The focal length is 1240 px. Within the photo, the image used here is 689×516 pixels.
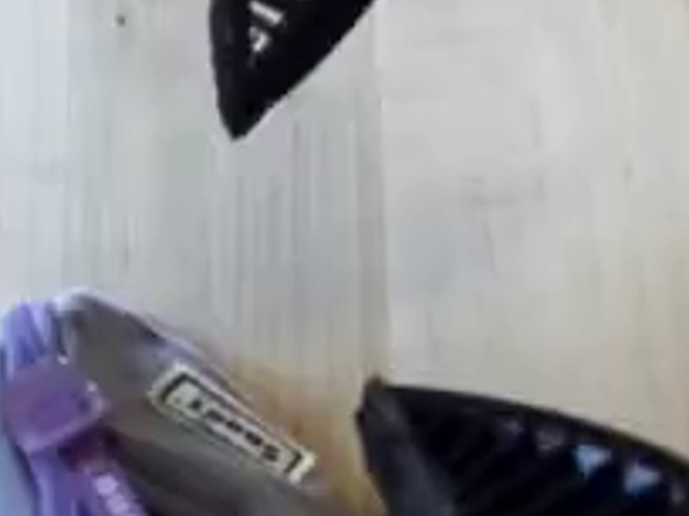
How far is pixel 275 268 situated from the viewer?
35.3 centimetres

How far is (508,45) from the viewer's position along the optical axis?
386 mm

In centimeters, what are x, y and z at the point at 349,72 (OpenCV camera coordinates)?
(0.0, -5.4, 37.6)

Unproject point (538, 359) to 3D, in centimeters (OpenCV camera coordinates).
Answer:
(5.1, 2.8, 35.4)

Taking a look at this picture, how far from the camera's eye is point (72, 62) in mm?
365

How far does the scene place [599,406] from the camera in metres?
0.35

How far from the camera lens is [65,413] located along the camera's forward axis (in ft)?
0.74

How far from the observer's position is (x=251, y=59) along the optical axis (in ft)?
0.81

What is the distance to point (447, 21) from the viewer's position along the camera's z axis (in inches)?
15.21

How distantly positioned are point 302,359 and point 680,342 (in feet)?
0.34

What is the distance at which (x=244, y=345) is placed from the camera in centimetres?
34.4

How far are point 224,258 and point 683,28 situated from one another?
0.501 feet

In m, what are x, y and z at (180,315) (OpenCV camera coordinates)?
(-0.046, 0.016, 0.343)

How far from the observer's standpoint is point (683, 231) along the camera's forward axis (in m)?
0.37
